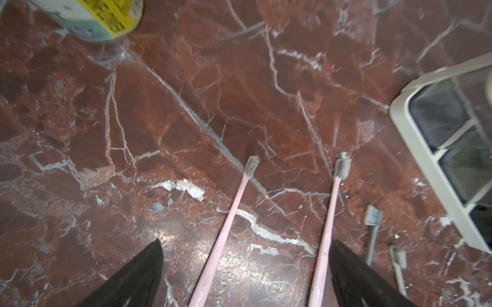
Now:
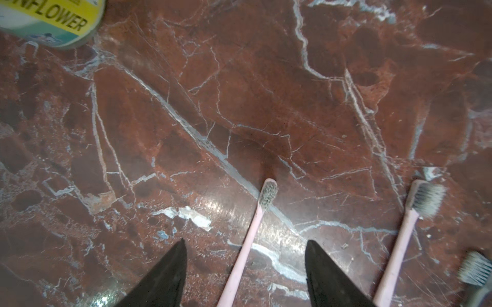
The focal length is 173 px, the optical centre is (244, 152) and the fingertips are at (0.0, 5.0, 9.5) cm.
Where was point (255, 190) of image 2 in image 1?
[241, 165]
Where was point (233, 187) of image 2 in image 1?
[224, 163]
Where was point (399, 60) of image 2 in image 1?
[324, 90]
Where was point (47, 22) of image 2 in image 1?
[98, 22]
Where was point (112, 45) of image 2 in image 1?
[138, 48]
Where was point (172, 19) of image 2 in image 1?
[190, 42]
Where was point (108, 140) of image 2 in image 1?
[118, 120]
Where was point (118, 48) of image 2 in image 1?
[144, 52]
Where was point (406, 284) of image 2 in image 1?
[337, 232]
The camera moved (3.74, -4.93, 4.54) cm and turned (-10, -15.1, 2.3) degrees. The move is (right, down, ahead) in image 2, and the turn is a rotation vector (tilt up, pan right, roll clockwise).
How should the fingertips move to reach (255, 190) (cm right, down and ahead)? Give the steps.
In image 1: (241, 165)
Lens distortion: small
With the camera's turn undone = (241, 165) rotated by (10, 15.1, -2.3) degrees = (288, 134)
Disparity in y = 134 - 190 = -56 px
Pixels from centre = 134 - 152 = -18 px
Depth = (focal length * move down - pixels from centre * move ahead) / disparity = (173 * (-4.93) - (-18) * 4.54) / (-56) = (-852.89 - (-81.72)) / (-56) = -771.17 / (-56) = 13.8 cm
Right of the camera ~ 0.8 cm
Down from the camera ~ 2.8 cm
From the fingertips = (right, down, depth) - fingertips = (0.8, 2.8, 13.8) - (0.0, 5.0, 9.5) = (0.8, -2.2, 4.3) cm
Between the fingers? no
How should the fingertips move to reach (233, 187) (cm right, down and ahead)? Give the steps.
In image 1: (224, 163)
Lens distortion: small
With the camera's turn undone = (224, 163) rotated by (10, 15.1, -2.3) degrees = (270, 132)
Disparity in y = 132 - 187 = -55 px
Pixels from centre = 132 - 152 = -20 px
Depth = (focal length * move down - pixels from centre * move ahead) / disparity = (173 * (-4.93) - (-20) * 4.54) / (-55) = (-852.89 - (-90.8)) / (-55) = -762.09 / (-55) = 13.9 cm
Right of the camera = (x - centre x) * depth / focal length = (233 - 244) * 13.9 / 173 = -0.9 cm
Down from the camera = (y - centre y) * depth / focal length = (187 - 152) * 13.9 / 173 = 2.8 cm
From the fingertips = (right, down, depth) - fingertips = (-0.9, 2.8, 13.9) - (0.0, 5.0, 9.5) = (-0.9, -2.2, 4.4) cm
Between the fingers? no
